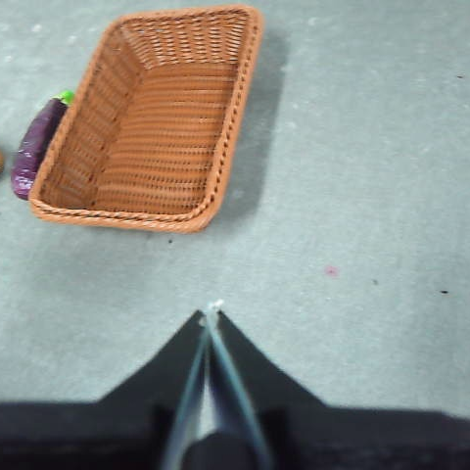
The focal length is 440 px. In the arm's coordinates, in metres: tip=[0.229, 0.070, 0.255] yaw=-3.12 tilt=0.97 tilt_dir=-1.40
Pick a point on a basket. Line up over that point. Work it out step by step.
Basket: at (150, 121)
Spot straight below the gripper: (278, 444)
Offset right in the image ≈ -0.121 m
Offset up in the image ≈ 0.342 m
Image right, in the arm's axes = (cos(yaw), sin(yaw)) = (cos(-3.12), sin(-3.12)) = (-1.000, -0.022)
Image up, in the arm's axes = (-sin(yaw), cos(yaw)) = (0.022, -1.000)
Move = offset right × image right + offset up × image up = -0.121 × (-1.000, -0.022) + 0.342 × (0.022, -1.000) = (0.129, -0.339) m
Goal = tip + move = (0.229, 0.070) + (0.129, -0.339) = (0.358, -0.269) m
Length of the move = √(0.129² + (-0.339)²) = 0.363 m
Lined up to begin with (within 0.02 m)? 0.363 ≥ 0.02, so no
